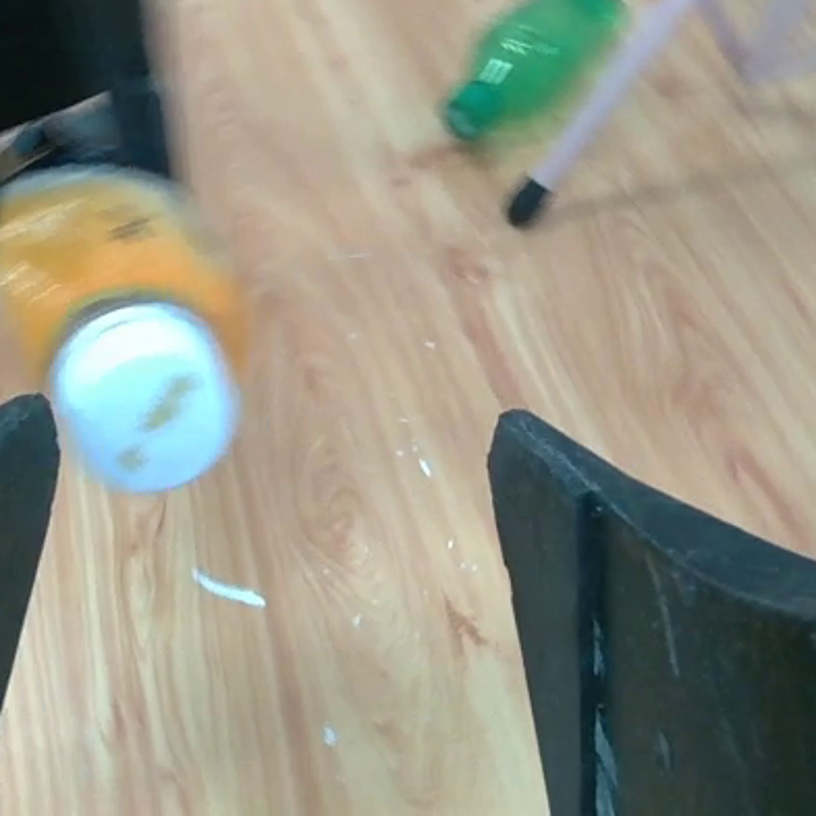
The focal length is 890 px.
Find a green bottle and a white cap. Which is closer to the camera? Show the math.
Green bottle: pixel (545, 42), depth ≈ 52.7 cm
White cap: pixel (148, 405), depth ≈ 15.8 cm
Comparison: 15.8 < 52.7
Closer to the camera: white cap
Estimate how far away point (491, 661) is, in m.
0.362
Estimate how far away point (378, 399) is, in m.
0.436
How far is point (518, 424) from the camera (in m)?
0.136
